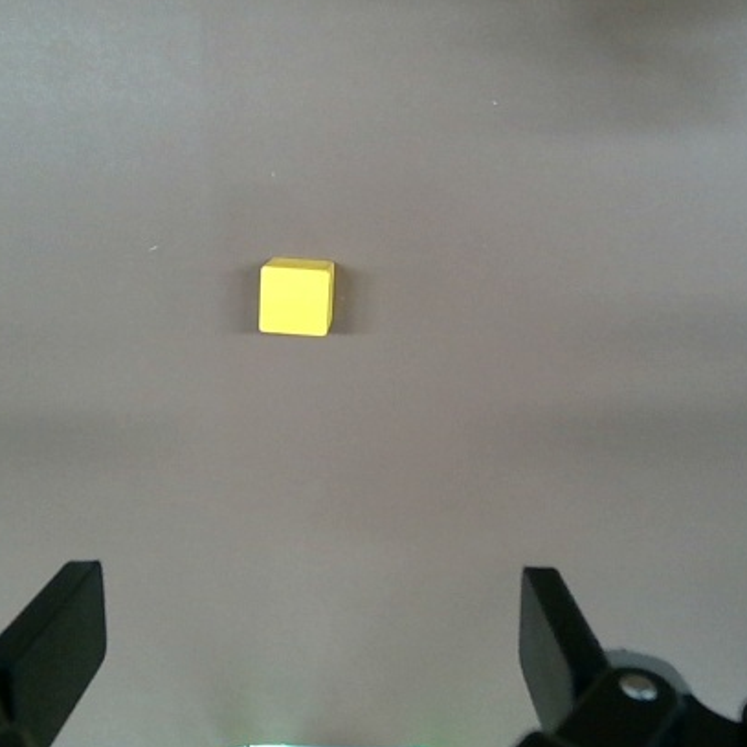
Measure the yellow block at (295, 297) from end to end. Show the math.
True span ≈ 5.5 cm
Edges: (293, 335), (298, 259)
Span in pixels = √((298 − 293)² + (335 − 259)²) = 76 px
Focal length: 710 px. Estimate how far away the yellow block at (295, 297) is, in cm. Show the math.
Distance = focal length × true span ÷ span in pixels = 710 × 5.5 ÷ 76 = 51.4 cm
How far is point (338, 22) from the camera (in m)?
0.513
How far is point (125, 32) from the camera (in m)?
0.520
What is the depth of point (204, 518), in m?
0.613
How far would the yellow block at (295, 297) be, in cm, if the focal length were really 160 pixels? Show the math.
Distance = focal length × true span ÷ span in pixels = 160 × 5.5 ÷ 76 = 11.6 cm
